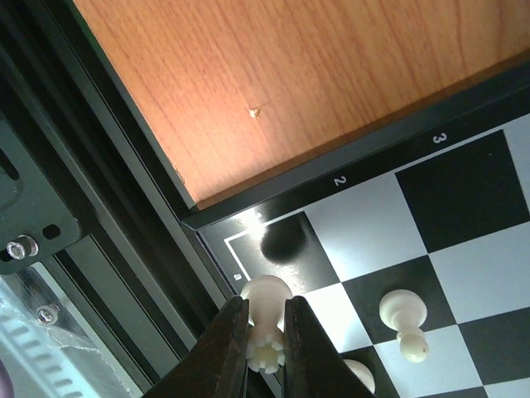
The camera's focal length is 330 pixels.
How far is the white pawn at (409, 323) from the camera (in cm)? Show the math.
Actual size ≈ 2.3 cm
Opposite edges: (391, 292), (428, 353)
Size in the image = √((428 − 391)² + (353 − 292)²) = 71 px
Distance = focal length × actual size / size in the image = 330 × 2.3 / 71 = 10.7 cm
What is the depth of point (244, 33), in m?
0.109
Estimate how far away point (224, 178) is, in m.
0.131
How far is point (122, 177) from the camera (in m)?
0.162
